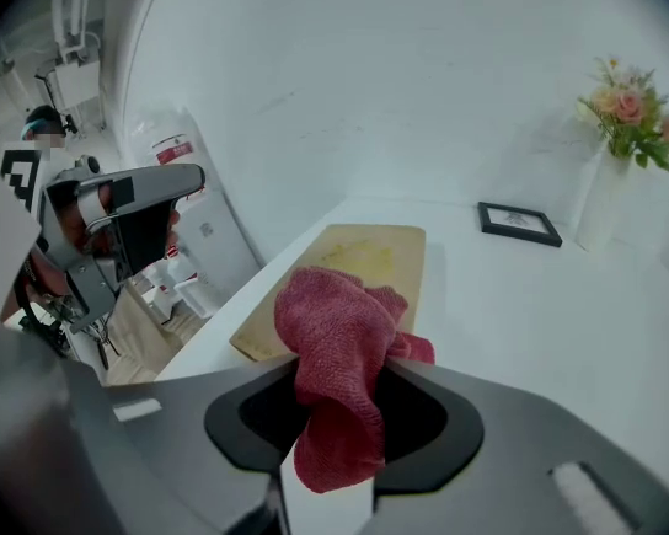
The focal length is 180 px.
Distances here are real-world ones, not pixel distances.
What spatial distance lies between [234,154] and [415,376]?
0.863m

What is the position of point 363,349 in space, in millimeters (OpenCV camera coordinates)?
(14, 40, 85)

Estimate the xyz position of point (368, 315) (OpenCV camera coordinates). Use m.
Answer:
(0.017, 0.024, 0.091)

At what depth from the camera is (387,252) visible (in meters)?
0.208

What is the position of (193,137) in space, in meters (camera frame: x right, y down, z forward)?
(-0.691, -0.624, 0.673)

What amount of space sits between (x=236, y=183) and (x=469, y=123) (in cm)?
84.3

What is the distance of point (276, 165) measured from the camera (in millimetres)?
555

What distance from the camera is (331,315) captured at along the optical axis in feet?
0.298

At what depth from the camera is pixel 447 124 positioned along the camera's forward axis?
265mm

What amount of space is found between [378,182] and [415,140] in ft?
0.431

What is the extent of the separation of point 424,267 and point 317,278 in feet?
0.640

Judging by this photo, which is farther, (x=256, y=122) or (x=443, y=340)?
(x=256, y=122)

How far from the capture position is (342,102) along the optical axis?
1.107 ft

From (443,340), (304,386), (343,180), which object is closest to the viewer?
(304,386)

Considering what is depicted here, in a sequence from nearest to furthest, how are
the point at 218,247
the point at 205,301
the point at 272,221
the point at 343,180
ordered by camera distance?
the point at 343,180 → the point at 272,221 → the point at 218,247 → the point at 205,301

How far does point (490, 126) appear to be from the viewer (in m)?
0.221

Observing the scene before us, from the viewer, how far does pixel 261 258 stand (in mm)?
1038

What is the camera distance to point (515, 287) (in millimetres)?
175

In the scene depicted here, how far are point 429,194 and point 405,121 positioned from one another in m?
0.169

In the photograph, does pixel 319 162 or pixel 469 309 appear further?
pixel 319 162

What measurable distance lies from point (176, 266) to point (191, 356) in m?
1.650

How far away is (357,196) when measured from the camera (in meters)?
0.478

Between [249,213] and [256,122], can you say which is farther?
[249,213]
